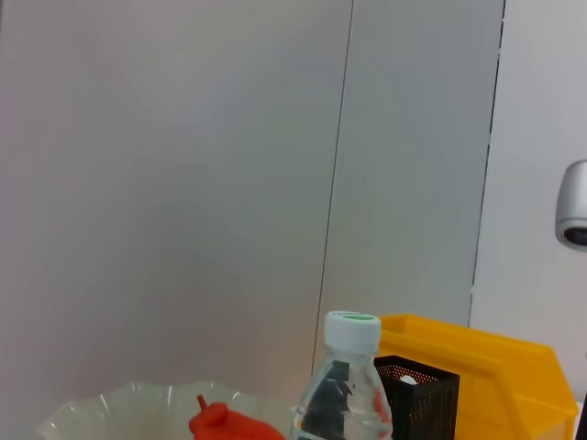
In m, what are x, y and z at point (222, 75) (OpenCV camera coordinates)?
(-0.066, -0.150, 0.572)

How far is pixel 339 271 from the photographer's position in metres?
0.727

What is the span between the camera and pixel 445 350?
549mm

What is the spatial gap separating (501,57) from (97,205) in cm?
78.3

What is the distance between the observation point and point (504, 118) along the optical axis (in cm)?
97.8

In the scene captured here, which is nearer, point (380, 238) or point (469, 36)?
point (380, 238)

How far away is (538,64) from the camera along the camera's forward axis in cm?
94.4

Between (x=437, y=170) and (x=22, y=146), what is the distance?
2.024 feet

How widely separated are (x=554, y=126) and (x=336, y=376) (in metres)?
0.776

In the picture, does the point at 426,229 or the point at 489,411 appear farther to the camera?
the point at 426,229

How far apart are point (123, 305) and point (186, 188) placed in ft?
0.417

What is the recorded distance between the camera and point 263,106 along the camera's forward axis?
0.614 metres

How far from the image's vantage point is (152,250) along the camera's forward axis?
533 millimetres

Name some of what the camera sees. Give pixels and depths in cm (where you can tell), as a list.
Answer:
- bottle (348,386): 30.5 cm
- pale green fruit plate (111,407): 50.5 cm
- black mesh pen holder (417,390)
- red-orange orange (230,426): 44.7 cm
- grey panelled wall (230,183): 59.1 cm

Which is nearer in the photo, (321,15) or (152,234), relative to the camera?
(152,234)

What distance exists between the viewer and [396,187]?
0.804 metres

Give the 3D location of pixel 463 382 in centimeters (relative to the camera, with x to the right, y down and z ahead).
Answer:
(16.8, 15.3, 53.8)

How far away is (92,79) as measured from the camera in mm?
480
